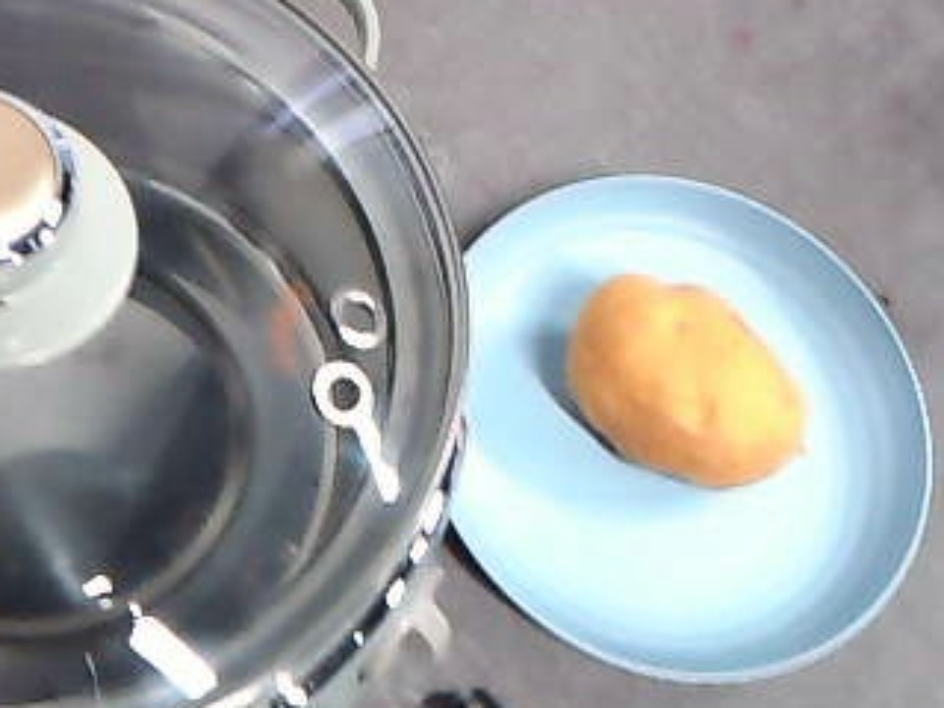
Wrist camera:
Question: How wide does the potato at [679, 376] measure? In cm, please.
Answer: roughly 6.4 cm

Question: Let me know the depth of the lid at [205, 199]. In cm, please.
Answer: roughly 44.4 cm

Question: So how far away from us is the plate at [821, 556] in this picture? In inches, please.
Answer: roughly 19.8 in

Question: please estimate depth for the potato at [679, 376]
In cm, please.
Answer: roughly 46.3 cm

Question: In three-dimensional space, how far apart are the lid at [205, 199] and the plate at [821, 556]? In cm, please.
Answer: roughly 25.9 cm

